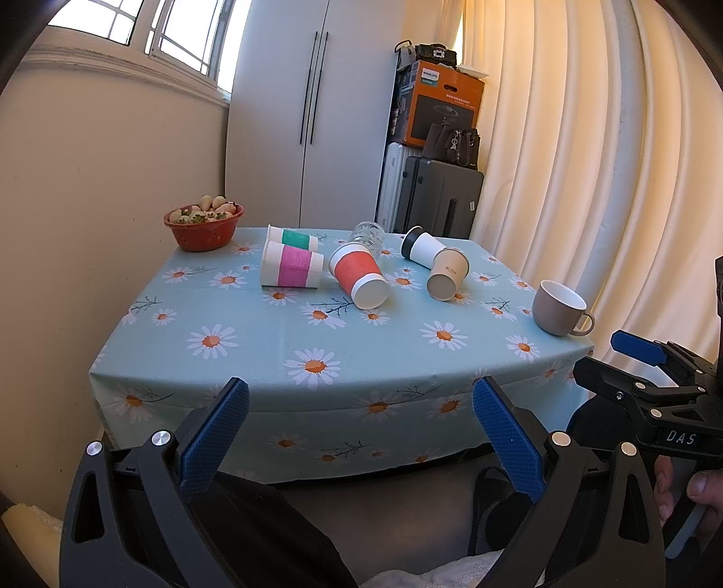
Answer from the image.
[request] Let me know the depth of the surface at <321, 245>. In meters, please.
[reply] I'd say 0.602 meters.
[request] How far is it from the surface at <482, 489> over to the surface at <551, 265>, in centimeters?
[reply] Close to 90.9 centimeters.
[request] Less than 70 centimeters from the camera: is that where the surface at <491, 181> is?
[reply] no
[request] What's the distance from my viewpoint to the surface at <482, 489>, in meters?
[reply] Roughly 0.514 meters.
